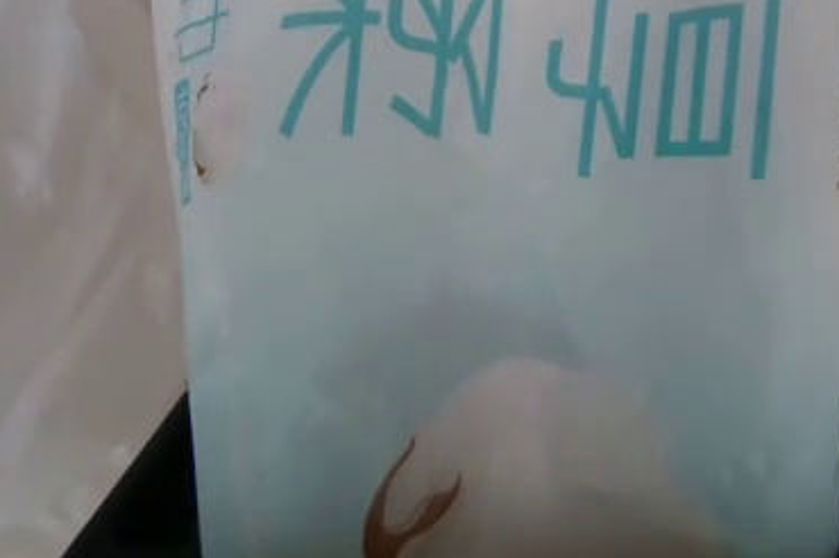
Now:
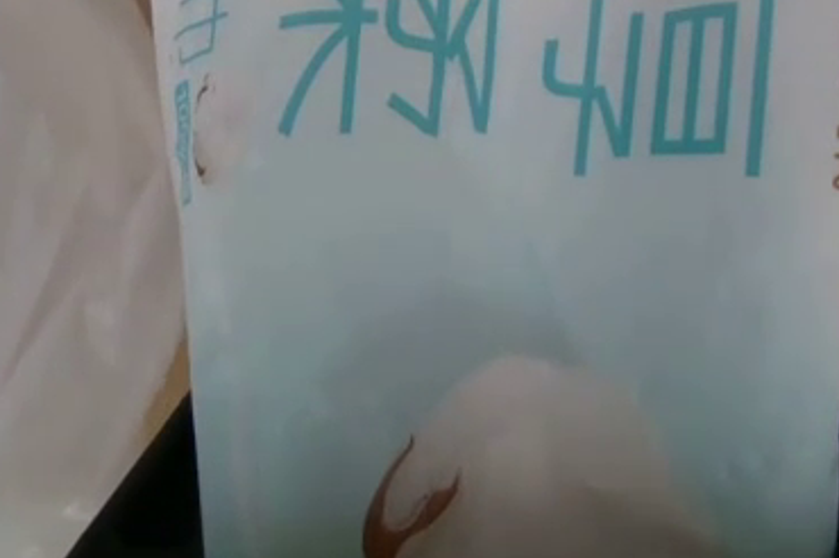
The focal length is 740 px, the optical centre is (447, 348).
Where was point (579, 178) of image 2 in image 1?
moved
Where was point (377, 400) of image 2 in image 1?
moved
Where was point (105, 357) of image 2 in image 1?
[156, 320]
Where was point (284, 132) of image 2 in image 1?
moved
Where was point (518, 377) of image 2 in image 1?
moved
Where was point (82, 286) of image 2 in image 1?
[140, 253]
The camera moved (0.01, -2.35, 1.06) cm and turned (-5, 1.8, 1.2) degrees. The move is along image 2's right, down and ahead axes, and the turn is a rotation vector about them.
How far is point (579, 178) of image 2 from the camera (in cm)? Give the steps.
In image 1: it moved, so can't triangulate
Estimated depth ≈ 7.3 cm
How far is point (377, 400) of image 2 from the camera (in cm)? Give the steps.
In image 1: it moved, so can't triangulate
Estimated depth ≈ 7.8 cm
